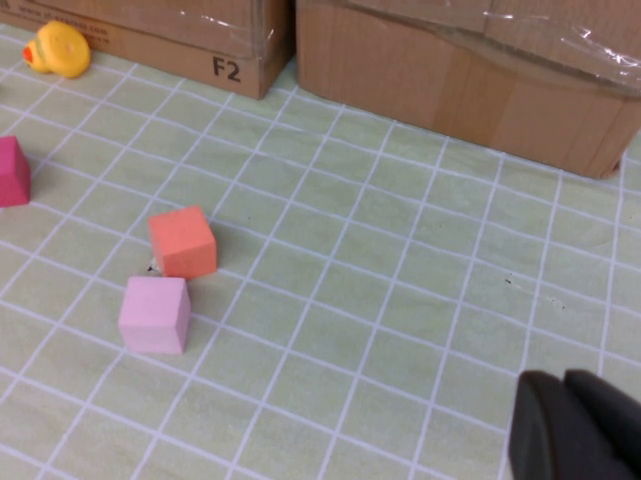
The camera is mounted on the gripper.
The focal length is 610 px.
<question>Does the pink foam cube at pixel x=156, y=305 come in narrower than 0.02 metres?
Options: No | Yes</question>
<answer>No</answer>
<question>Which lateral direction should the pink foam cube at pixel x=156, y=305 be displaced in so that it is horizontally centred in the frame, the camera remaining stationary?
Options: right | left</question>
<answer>right</answer>
